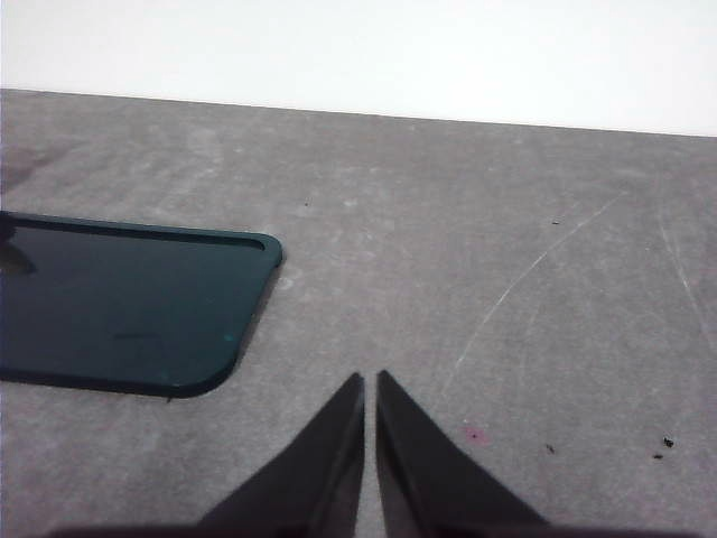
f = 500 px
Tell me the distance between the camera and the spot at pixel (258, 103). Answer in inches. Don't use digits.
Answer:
twenty-eight inches
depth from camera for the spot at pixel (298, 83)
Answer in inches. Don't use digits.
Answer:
twenty-seven inches
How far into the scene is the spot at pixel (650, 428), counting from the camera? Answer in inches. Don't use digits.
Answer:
ten inches
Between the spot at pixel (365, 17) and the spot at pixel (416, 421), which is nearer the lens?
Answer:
the spot at pixel (416, 421)
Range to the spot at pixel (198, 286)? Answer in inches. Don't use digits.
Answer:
fourteen inches
